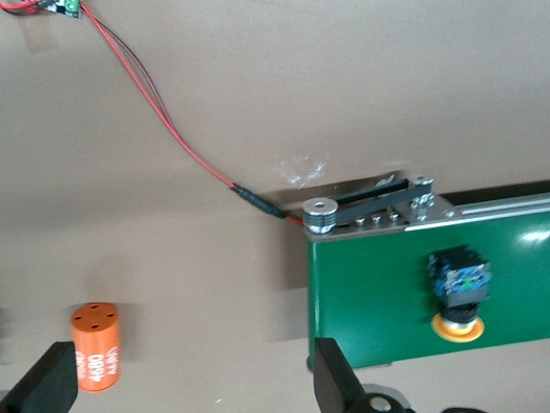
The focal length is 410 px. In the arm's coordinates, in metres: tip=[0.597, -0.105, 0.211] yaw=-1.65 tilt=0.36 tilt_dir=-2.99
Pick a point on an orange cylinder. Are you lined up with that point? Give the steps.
Orange cylinder: pixel (96, 332)
Spot straight below the gripper: (190, 163)
Offset right in the picture ≈ -0.096 m
Offset up in the picture ≈ -0.148 m
Picture right, in the arm's axes = (cos(yaw), sin(yaw)) = (cos(-1.65), sin(-1.65)) = (-0.079, -0.997)
Picture up, in the arm's axes = (-sin(yaw), cos(yaw)) = (0.997, -0.079)
Move = offset right × picture right + offset up × picture up = -0.096 × (-0.079, -0.997) + (-0.148) × (0.997, -0.079) = (-0.140, 0.107) m
New position = tip + move = (0.597, -0.105) + (-0.140, 0.107) = (0.457, 0.002) m
Length of the move = √((-0.140)² + 0.107²) = 0.176 m
Lined up (within 0.02 m)? 0.176 ≥ 0.02, so no
